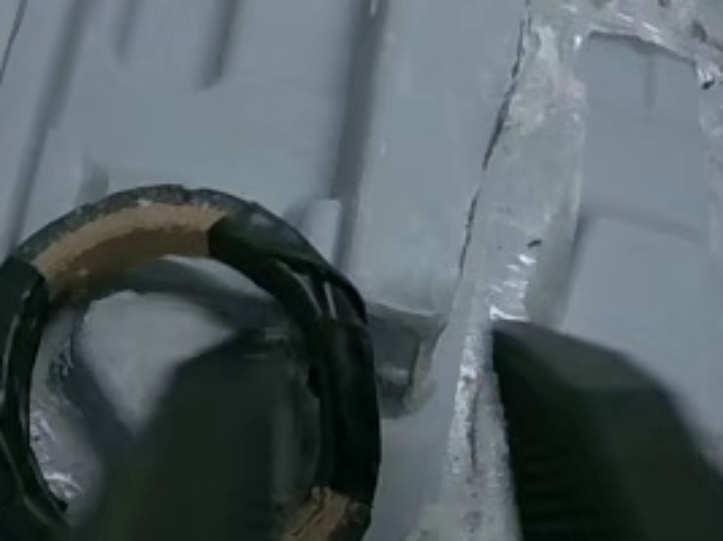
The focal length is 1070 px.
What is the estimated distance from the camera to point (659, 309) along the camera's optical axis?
0.14 m

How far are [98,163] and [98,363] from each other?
0.02 metres

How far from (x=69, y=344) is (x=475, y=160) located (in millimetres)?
54

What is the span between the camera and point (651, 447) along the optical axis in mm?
78

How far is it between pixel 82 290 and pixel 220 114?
31 millimetres

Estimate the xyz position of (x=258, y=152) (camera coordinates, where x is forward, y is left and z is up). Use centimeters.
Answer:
(12.9, 1.3, 1.4)

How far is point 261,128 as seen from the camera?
131 mm

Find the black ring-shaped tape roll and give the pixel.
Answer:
(144, 223)

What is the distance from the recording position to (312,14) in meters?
0.14

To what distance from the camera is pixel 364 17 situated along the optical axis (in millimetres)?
141

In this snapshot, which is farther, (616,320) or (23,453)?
(616,320)

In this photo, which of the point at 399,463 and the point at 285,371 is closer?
the point at 285,371

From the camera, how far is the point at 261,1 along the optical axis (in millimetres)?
137

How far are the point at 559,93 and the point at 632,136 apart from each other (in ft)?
0.04

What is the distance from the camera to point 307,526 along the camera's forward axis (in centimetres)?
10.4

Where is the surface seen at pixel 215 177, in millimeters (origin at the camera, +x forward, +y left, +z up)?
(126, 18, 11)

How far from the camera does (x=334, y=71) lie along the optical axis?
13.7 centimetres
